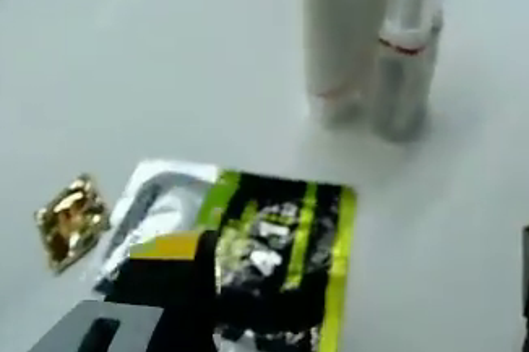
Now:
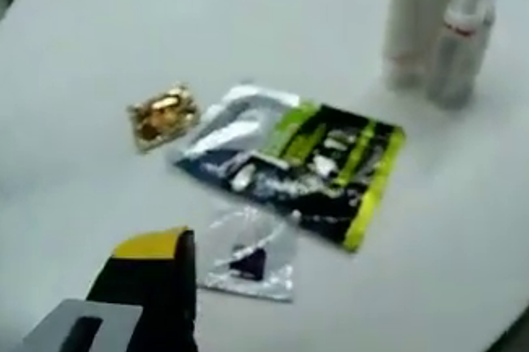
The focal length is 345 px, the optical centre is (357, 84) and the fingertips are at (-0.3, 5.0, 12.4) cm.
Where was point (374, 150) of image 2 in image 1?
[322, 225]
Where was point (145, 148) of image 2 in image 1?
[59, 269]
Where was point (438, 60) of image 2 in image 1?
[380, 86]
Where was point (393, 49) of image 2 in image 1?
[320, 83]
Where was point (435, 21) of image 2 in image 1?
[368, 36]
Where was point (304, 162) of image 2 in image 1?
[241, 262]
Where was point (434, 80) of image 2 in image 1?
[377, 109]
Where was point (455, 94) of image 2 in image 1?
[406, 124]
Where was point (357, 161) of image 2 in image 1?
[306, 245]
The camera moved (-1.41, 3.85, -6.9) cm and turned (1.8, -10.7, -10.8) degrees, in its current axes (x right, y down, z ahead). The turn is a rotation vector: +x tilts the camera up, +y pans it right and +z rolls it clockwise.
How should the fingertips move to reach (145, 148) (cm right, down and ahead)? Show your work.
In image 1: (59, 269)
Lens distortion: too large to triangulate
Estimated depth ≈ 23.8 cm
Right of the camera ≈ -17.3 cm
Down from the camera ≈ 5.2 cm
From the fingertips = (right, down, depth) − fingertips = (-17.3, 5.2, 23.8) − (-0.3, 5.0, 12.4) = (-17.0, 0.2, 11.4) cm
If I closed now, would that point be between the fingertips? no
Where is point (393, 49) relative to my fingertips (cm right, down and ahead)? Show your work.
In image 1: (320, 83)
Lens distortion: small
Corrected for the turn = (320, 83) rotated by (-1.8, 10.7, 10.8) degrees = (384, 93)
Parallax in y = 93 − 49 = 44 px
Pixels from centre = 93 − 84 = 9 px
Depth = (focal length × move down − pixels from centre × move ahead) / parallax = (345 × 3.85 − 9 × (-6.9)) / 44 = (1328.25 − (-62.1)) / 44 = 1390.35 / 44 = 31.6 cm
Right of the camera = (x − centre x) × depth / focal length = (393 − 357) × 31.6 / 345 = 3.3 cm
Down from the camera = (y − centre y) × depth / focal length = (49 − 84) × 31.6 / 345 = -3.2 cm
From the fingertips = (right, down, depth) − fingertips = (3.3, -3.2, 31.6) − (-0.3, 5.0, 12.4) = (3.6, -8.2, 19.2) cm
If I closed now, would that point be between the fingertips? no
